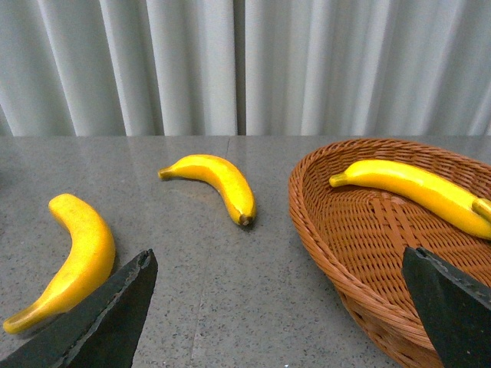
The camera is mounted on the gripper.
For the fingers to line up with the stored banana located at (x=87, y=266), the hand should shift 146 mm to the left.
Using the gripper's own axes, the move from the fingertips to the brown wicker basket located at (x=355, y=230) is 113 mm to the right, 142 mm down and 195 mm forward.
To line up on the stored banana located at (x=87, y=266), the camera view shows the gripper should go down.
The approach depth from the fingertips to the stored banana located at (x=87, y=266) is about 118 mm.
